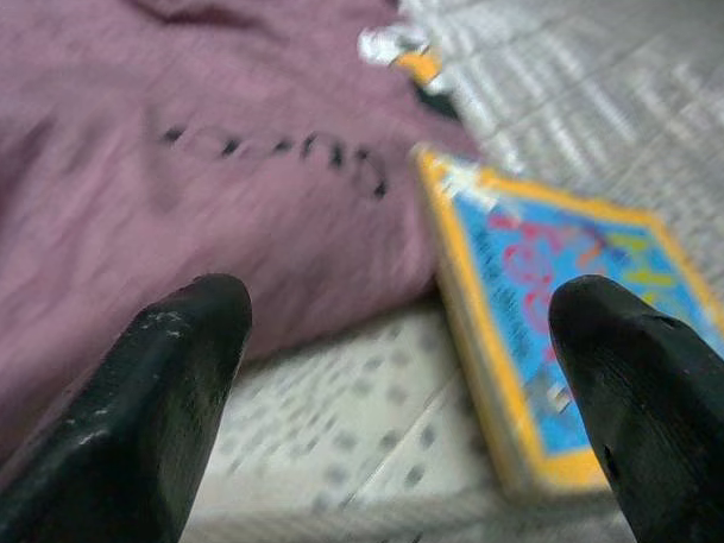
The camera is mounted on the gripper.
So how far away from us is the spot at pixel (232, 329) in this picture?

~9.1 centimeters

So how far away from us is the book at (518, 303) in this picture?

~20.1 centimeters

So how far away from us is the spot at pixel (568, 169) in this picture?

~36.3 centimeters

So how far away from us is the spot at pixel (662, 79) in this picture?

~56.6 centimeters

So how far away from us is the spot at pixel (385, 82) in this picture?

~33.6 centimeters

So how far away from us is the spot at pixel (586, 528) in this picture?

~17.6 centimeters

